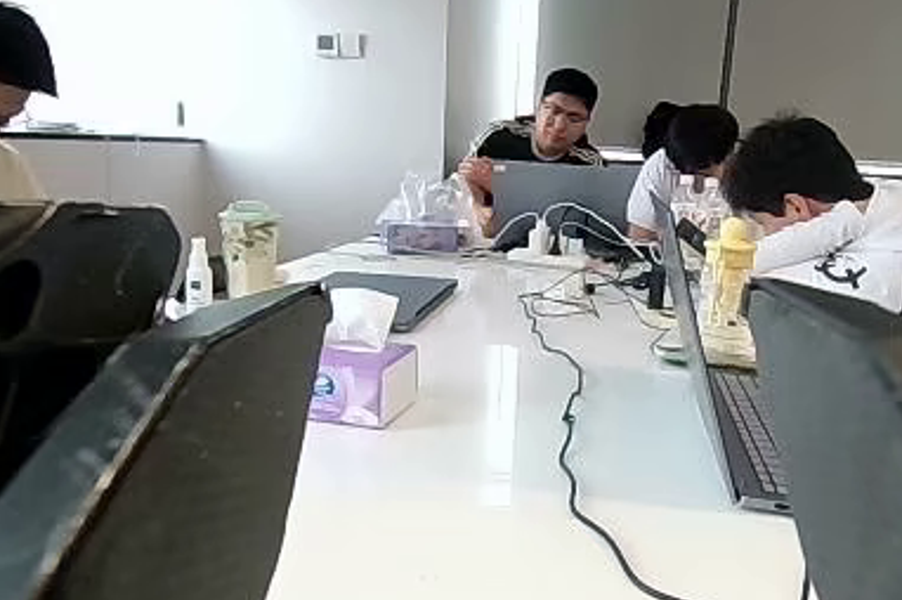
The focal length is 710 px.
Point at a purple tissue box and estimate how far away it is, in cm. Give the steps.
Location: (362, 388)
Edges: (363, 350), (363, 426)
Apparent span = 426 - 350 = 76 px
Physical span ≈ 7.2 cm
Depth = focal length × physical span / apparent span = 710 × 7.2 / 76 = 67.3 cm
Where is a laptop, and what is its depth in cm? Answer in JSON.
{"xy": [740, 426], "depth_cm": 70.1}
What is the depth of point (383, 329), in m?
0.738
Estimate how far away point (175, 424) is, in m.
0.060
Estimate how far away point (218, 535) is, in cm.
6.7
